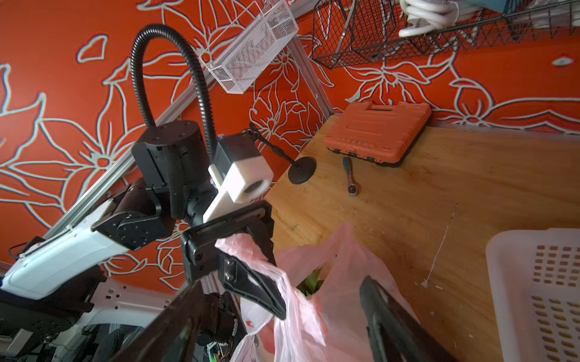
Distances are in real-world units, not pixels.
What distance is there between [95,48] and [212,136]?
0.573 m

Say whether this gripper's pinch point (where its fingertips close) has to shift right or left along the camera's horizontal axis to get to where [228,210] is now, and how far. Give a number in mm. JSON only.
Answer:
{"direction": "left", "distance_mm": 57}

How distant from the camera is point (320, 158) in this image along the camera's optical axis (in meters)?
0.760

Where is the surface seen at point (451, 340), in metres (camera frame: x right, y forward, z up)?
(0.267, 0.322, -0.243)

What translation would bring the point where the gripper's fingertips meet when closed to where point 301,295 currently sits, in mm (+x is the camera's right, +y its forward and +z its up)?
(14, 77, -43)

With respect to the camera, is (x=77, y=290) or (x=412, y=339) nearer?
(x=412, y=339)

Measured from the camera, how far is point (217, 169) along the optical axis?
176mm

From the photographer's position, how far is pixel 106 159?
22.28 inches

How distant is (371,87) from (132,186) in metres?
0.692

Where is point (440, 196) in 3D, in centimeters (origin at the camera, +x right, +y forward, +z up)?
(35.1, 45.3, -4.1)

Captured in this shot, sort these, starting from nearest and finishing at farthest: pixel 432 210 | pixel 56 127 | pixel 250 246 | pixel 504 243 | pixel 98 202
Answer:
pixel 250 246, pixel 504 243, pixel 432 210, pixel 56 127, pixel 98 202

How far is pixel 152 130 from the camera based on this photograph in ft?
0.711

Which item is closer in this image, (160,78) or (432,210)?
(432,210)

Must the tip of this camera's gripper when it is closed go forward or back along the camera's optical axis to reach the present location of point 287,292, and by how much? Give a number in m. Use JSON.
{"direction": "forward", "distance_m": 0.071}

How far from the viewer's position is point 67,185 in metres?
0.539

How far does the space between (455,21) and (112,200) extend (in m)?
0.504

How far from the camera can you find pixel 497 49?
1.271 ft

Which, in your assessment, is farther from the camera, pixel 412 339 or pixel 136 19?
pixel 136 19

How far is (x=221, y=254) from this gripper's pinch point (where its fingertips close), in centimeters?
11.7

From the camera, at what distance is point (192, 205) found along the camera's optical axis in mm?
239

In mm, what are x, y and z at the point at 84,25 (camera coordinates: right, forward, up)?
(-466, 472, 328)

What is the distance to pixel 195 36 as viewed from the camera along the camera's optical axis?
59.5 centimetres

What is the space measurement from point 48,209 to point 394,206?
0.891 meters

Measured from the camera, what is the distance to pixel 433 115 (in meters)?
0.574

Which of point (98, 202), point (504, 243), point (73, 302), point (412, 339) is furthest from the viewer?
point (98, 202)

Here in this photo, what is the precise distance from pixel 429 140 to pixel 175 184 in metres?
0.615

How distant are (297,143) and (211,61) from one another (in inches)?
17.31
